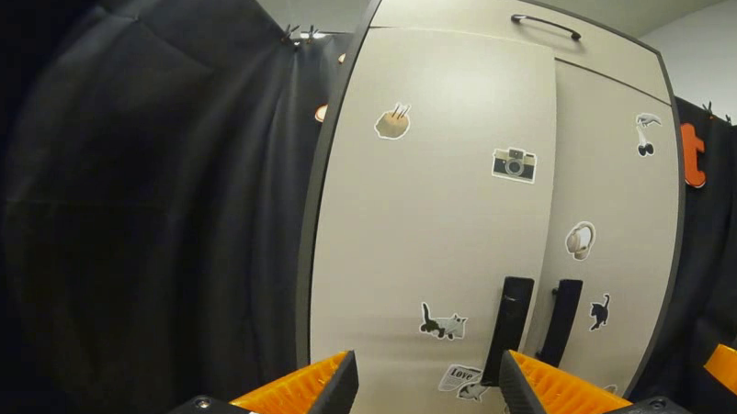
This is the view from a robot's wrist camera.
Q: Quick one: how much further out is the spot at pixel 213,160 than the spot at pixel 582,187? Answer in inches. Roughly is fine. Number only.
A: 15
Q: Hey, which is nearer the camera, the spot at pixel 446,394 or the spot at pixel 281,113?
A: spot at pixel 446,394
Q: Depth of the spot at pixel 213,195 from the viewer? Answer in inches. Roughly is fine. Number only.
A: 28
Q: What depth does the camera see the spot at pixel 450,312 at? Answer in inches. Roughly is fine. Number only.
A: 10
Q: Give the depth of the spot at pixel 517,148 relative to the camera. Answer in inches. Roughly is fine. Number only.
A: 11
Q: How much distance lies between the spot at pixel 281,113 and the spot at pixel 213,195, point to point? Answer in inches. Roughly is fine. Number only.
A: 15
